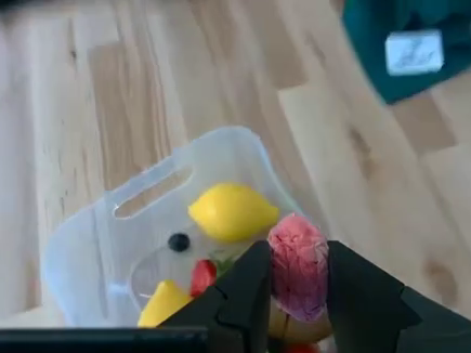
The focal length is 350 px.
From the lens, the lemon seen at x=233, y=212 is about 24 centimetres away.
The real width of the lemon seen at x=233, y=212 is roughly 4 centimetres.
